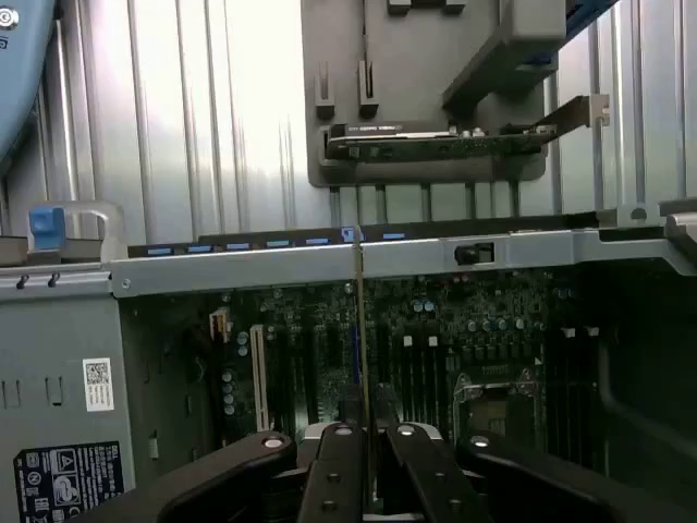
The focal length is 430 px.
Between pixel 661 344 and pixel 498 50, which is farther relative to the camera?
pixel 661 344

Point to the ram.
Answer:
(359, 326)

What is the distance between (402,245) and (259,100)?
0.230 meters

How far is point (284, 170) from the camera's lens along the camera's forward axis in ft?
1.205

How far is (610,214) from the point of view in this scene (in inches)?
12.38

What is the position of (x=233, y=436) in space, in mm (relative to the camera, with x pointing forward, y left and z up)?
(350, 93, -139)

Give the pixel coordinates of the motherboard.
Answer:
(436,326)

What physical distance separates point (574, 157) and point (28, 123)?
0.471 m

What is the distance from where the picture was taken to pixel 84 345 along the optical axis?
203 millimetres

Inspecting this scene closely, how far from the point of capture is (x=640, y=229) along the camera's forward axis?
0.753ft

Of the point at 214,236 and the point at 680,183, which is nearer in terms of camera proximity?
the point at 214,236

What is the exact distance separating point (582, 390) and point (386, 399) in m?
0.308

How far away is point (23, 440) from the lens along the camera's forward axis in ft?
0.670

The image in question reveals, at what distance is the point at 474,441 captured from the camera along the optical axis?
0.101 m

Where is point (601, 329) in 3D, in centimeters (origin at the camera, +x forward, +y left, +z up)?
(36.4, -21.8, -5.4)

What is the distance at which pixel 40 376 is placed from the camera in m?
0.203

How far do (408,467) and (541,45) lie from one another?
9.53 inches

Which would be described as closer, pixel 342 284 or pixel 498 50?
pixel 498 50

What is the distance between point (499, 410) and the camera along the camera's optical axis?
14.41 inches
